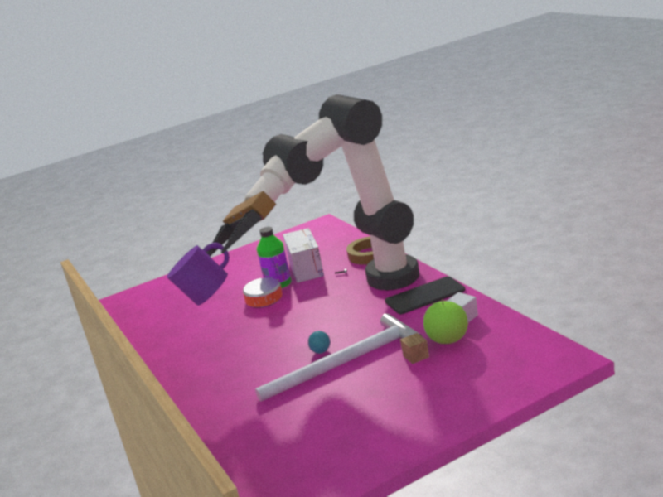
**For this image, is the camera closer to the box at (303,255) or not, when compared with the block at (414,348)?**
Nope

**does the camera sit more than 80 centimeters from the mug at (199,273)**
Yep

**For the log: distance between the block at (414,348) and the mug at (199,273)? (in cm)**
42

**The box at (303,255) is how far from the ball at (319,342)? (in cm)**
35

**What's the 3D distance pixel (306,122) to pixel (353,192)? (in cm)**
151

